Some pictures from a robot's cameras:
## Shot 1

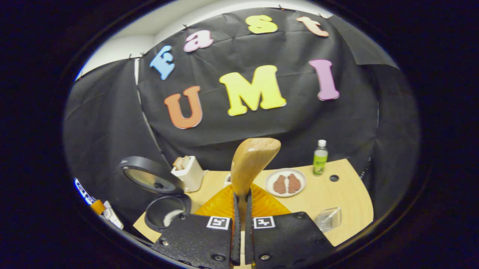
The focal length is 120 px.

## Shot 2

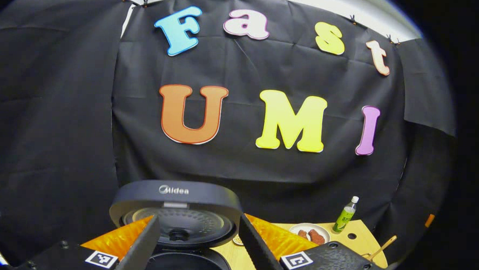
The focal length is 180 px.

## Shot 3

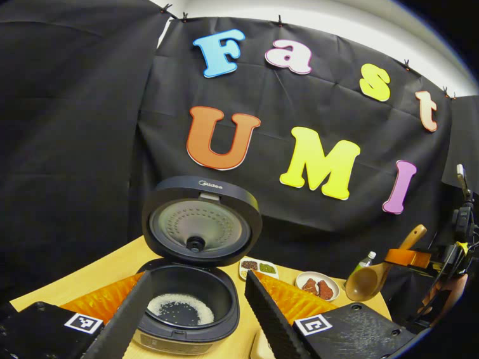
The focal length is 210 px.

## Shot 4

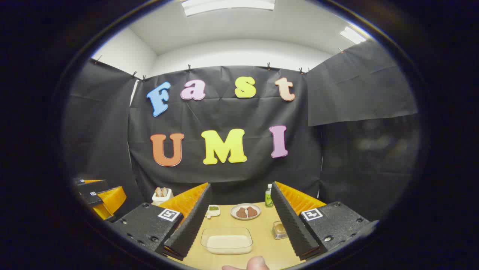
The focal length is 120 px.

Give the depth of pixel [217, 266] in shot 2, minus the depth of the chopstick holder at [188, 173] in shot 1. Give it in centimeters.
-33.3 cm.
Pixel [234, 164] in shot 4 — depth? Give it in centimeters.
About 102.3 cm.
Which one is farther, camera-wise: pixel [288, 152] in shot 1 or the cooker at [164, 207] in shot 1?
Pixel [288, 152] in shot 1.
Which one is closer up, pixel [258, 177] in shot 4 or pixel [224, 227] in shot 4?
Pixel [224, 227] in shot 4.
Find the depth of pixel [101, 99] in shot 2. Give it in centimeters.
About 62.0 cm.
